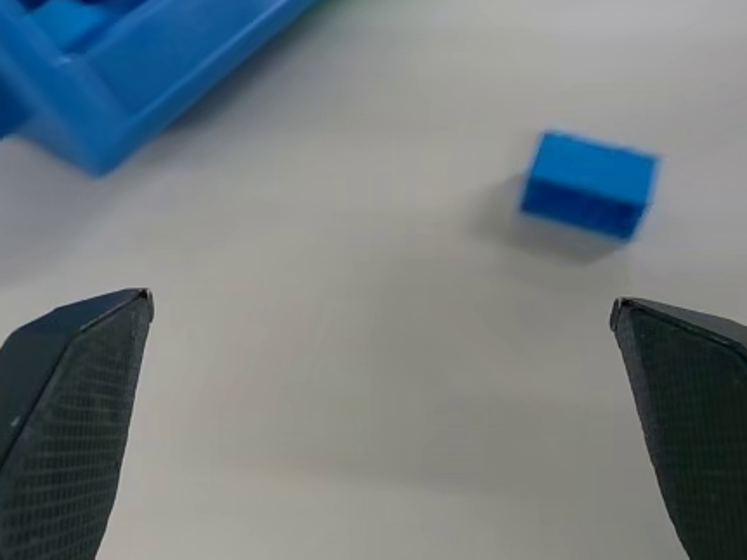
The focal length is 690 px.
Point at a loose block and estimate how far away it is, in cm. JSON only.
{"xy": [591, 184], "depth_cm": 17.8}
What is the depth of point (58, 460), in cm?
6.8
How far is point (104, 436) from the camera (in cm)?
8.2
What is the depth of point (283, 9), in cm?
20.9
